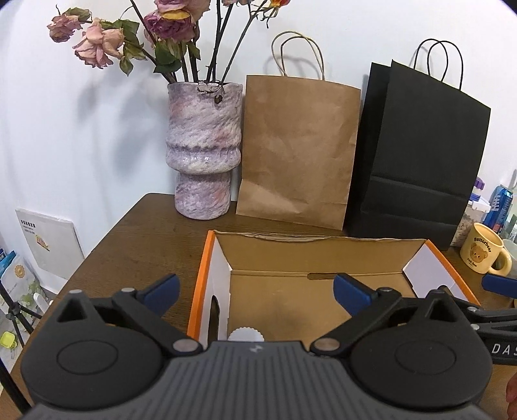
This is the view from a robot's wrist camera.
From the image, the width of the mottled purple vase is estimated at 4.9 in.
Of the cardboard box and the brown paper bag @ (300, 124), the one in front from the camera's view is the cardboard box.
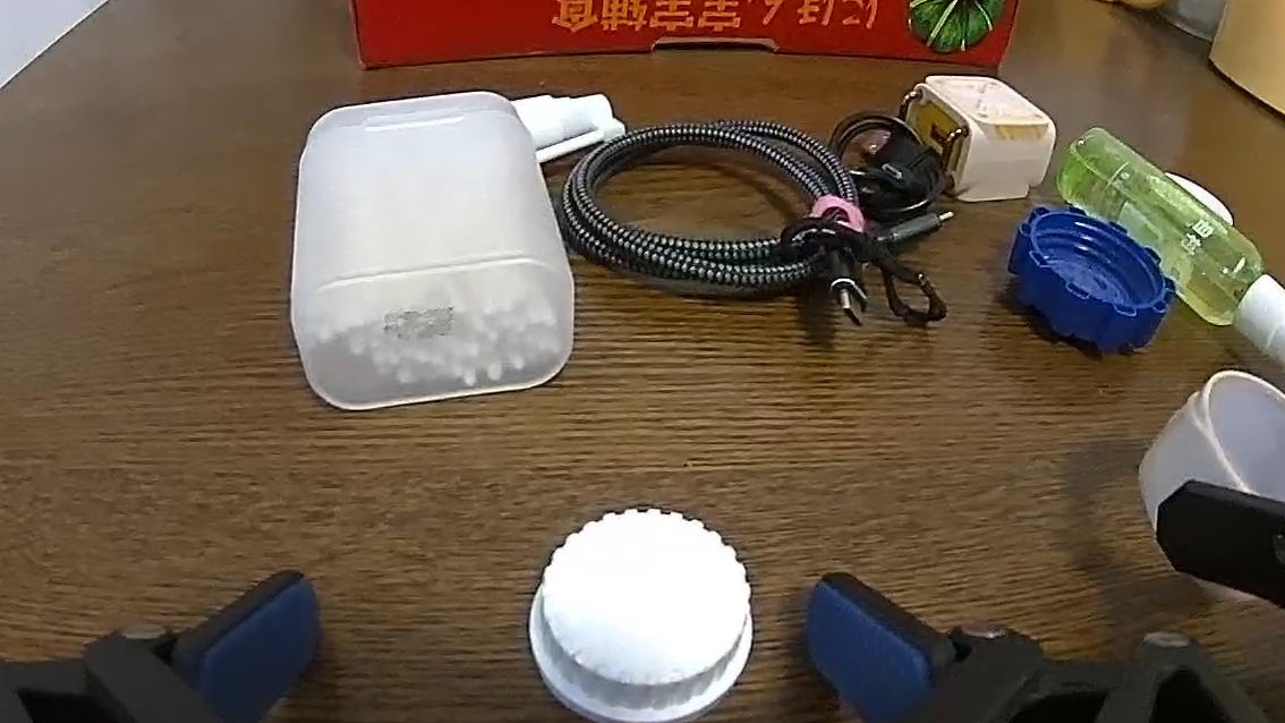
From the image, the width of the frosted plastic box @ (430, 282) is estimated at 2.5 in.
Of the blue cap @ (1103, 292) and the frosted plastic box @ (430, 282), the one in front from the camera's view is the frosted plastic box.
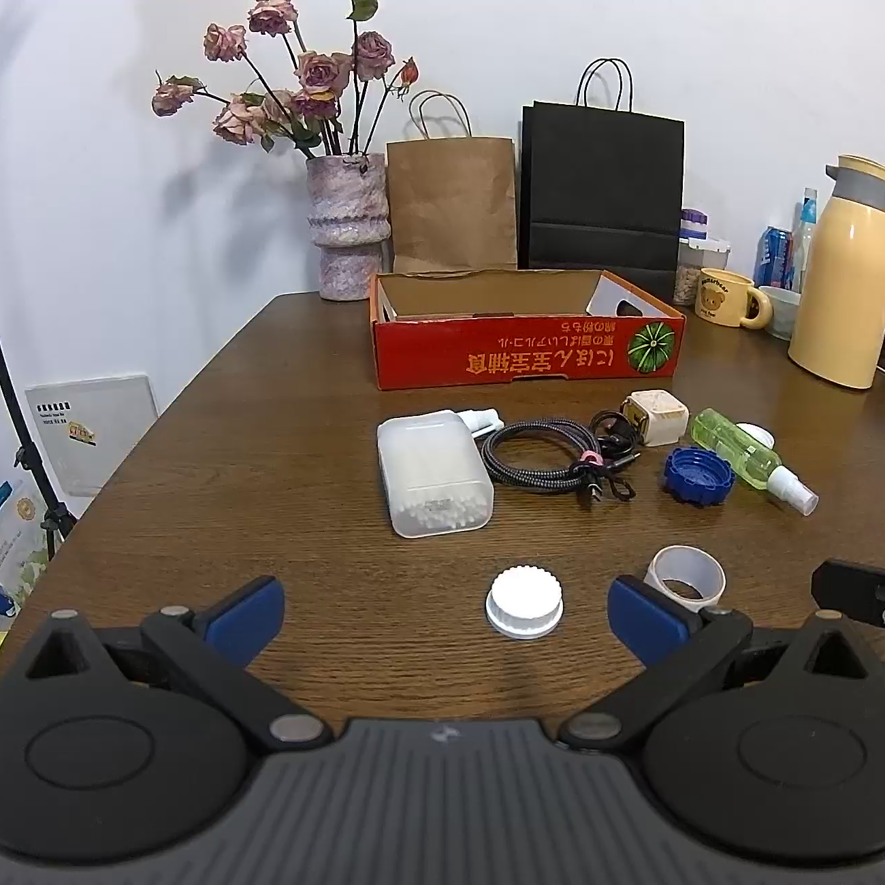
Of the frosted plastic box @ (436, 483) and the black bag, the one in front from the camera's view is the frosted plastic box.
